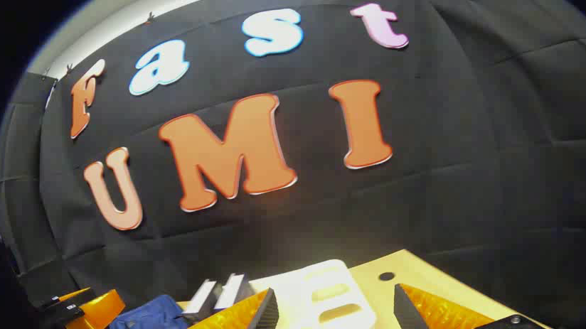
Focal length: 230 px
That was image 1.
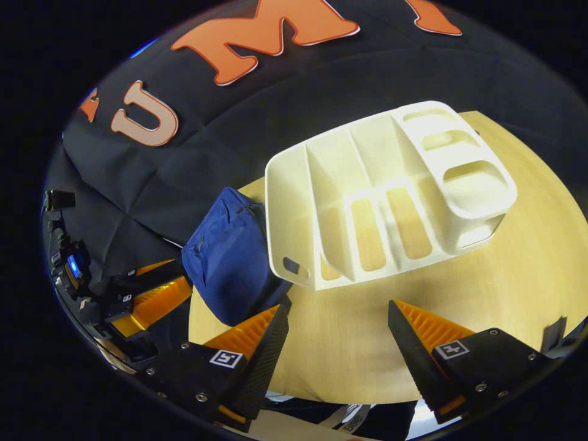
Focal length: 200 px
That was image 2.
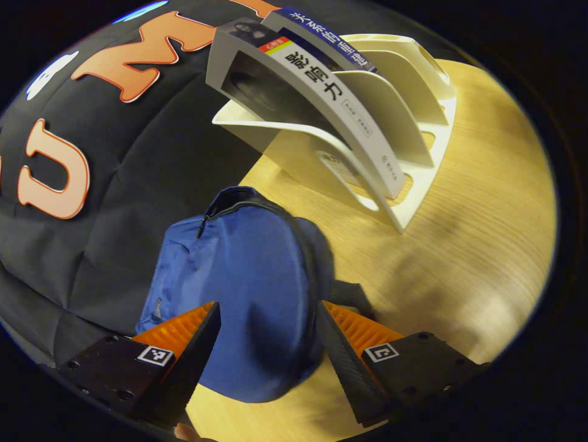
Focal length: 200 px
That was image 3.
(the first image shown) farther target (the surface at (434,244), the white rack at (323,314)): surface at (434,244)
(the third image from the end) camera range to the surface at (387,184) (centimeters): 72.1
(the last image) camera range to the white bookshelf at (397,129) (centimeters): 17.4
